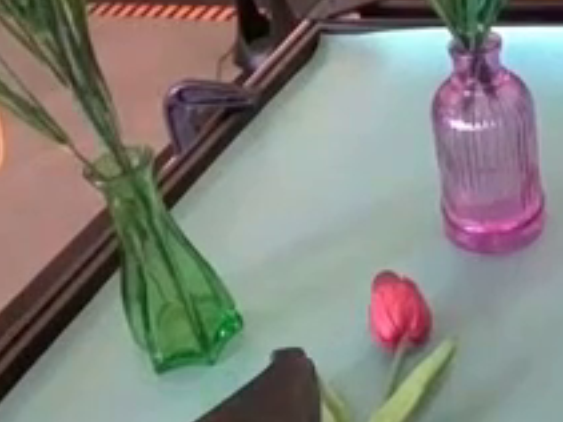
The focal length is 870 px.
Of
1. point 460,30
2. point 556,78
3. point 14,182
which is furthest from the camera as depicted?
point 14,182

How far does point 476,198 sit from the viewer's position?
513 mm

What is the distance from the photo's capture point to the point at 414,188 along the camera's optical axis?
0.603 m

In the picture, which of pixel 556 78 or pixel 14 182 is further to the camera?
pixel 14 182

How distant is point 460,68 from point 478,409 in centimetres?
19.0

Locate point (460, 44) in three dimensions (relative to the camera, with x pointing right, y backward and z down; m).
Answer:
(0.101, -0.479, -0.093)

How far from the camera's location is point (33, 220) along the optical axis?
2.469 metres

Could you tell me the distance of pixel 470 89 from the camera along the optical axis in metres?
0.487

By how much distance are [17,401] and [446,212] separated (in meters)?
0.282

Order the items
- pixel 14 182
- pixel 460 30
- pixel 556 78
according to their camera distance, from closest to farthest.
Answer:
pixel 460 30, pixel 556 78, pixel 14 182

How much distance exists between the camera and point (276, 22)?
2935 mm

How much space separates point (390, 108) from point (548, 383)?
1.023ft

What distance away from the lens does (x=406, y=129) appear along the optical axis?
2.172 feet

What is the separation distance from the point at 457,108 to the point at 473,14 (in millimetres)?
57

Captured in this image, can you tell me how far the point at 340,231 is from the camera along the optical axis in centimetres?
58.5

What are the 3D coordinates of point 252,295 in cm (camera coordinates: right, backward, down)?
(-1.7, -55.3, 5.4)

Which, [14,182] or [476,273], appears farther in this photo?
[14,182]

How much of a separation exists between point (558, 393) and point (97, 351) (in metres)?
0.280

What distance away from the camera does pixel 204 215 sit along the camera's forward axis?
638 millimetres

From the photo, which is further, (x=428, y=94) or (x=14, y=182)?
(x=14, y=182)

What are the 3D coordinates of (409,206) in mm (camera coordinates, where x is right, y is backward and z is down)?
(89, -587, -3)

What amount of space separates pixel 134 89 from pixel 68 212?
0.663 meters

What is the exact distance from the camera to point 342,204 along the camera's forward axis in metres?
0.606
